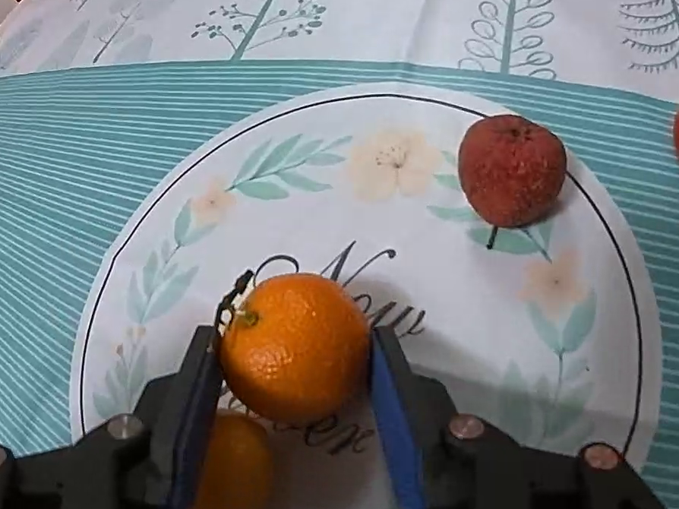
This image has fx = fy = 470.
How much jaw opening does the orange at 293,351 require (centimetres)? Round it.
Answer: About 3 centimetres.
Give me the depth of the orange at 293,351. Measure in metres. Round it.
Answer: About 0.10 metres.
